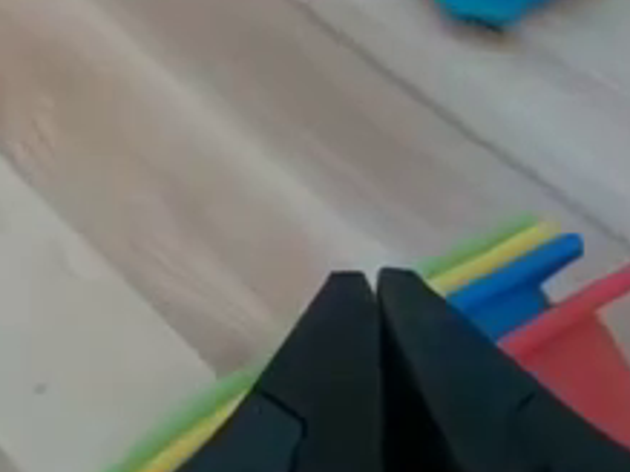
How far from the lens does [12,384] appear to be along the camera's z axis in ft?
0.63

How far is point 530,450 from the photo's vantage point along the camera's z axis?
6.8cm

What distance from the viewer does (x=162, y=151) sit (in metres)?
0.20

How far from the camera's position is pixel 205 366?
0.19m

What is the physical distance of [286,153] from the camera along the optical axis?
0.20 m

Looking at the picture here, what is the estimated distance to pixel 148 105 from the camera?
20.8 centimetres

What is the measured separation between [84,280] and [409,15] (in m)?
0.09

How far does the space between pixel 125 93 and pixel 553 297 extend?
0.337 ft

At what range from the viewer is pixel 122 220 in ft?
0.66

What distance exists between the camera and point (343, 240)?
0.638 feet

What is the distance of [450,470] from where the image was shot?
0.230 feet

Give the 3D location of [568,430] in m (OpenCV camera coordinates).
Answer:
(0.019, 0.014, 0.071)

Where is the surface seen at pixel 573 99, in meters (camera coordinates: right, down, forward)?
(0.055, -0.029, 0.199)

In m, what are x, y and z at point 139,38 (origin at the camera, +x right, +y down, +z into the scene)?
(-0.041, -0.046, 0.213)

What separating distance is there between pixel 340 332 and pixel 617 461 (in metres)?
0.03
